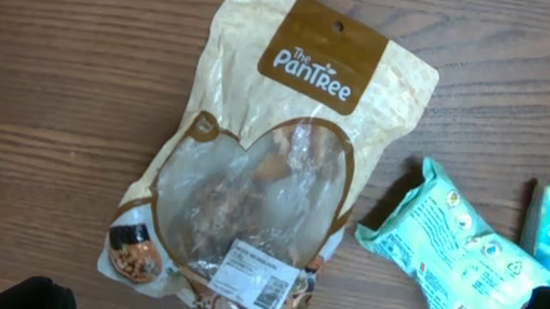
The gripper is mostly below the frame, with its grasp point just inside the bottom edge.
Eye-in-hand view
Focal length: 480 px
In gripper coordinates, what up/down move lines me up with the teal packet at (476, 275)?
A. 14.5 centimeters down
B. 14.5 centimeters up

A

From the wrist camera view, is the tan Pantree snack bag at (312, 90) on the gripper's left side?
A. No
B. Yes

A

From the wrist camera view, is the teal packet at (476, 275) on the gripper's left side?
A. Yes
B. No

B

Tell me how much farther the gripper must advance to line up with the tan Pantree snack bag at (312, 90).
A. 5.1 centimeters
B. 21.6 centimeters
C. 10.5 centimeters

B

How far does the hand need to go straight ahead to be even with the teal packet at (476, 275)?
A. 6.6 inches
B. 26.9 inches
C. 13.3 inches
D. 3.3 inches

A

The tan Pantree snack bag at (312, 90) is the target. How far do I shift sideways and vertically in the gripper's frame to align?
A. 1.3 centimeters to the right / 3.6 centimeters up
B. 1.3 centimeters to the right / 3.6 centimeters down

B

